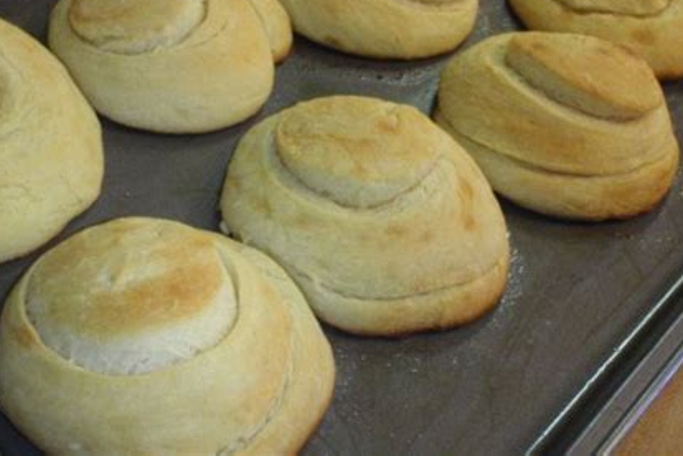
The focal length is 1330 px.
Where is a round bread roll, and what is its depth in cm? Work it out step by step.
Position in the image: (370, 215)
Edges: (241, 142), (502, 291)
Size in pixels = sqrt((502 - 241)**2 + (291 - 142)**2) = 301 px
Real size ~ 10.0 cm
Distance from the camera = focal length * real size / size in pixels = 1330 * 10.0 / 301 = 44.2 cm
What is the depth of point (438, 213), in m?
0.443
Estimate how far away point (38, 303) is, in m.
0.391
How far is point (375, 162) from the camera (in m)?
0.442
